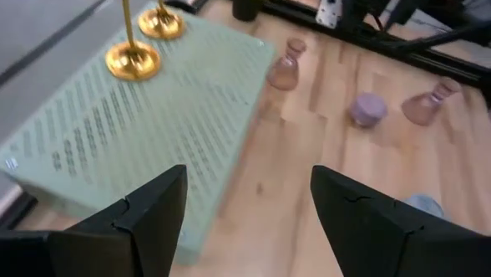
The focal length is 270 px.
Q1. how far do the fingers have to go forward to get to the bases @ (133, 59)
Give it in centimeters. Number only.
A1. 25.1

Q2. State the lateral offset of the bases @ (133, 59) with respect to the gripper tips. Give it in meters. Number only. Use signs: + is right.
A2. -0.128

